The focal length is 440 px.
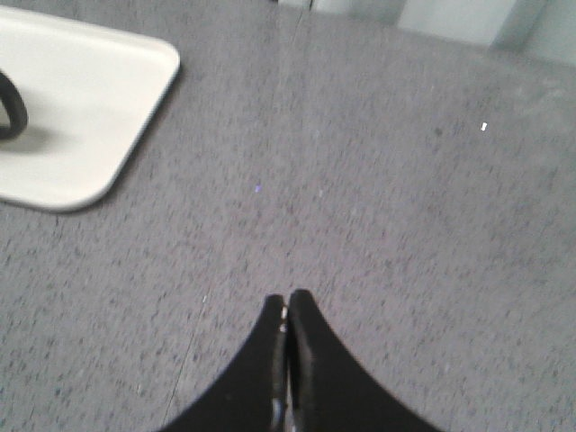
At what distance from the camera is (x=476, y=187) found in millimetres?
390

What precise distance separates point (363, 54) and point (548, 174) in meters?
0.23

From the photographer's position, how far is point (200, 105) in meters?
0.42

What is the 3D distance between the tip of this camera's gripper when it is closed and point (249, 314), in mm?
179

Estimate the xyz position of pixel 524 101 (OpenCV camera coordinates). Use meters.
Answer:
(0.254, -0.115, 0.485)

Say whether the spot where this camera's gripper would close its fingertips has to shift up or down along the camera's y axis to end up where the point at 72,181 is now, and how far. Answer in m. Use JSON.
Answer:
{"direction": "up", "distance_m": 0.051}

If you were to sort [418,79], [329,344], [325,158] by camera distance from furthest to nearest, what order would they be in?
[418,79] > [325,158] > [329,344]

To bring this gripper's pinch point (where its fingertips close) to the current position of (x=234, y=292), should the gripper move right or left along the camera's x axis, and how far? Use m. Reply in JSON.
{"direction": "left", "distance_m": 0.039}

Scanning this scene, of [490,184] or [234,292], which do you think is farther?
[490,184]

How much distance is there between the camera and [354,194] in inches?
14.50

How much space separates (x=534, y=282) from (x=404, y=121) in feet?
0.63

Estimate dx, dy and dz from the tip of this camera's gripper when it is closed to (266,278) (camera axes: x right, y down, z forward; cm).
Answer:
(-1.8, 1.9, 19.1)

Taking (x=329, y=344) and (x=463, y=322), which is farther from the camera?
(x=463, y=322)

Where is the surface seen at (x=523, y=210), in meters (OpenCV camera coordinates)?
(0.198, 0.003, 0.378)

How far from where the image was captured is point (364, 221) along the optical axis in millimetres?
351

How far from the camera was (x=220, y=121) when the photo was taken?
16.10 inches

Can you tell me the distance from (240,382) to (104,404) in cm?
21.2

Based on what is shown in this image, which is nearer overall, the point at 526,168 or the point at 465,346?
the point at 465,346

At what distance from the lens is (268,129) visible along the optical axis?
0.41 m

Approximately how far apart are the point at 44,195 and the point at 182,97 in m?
0.16

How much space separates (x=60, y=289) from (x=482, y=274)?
0.29 m

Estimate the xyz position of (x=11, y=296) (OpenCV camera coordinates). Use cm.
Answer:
(-17.6, 5.7, 28.0)

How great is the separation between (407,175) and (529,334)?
0.513ft

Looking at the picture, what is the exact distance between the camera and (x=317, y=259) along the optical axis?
1.059 feet

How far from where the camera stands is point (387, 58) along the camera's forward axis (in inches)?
20.07

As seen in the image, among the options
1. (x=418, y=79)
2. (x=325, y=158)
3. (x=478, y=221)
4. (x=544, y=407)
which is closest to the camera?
(x=544, y=407)

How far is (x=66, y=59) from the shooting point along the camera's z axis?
0.44 metres
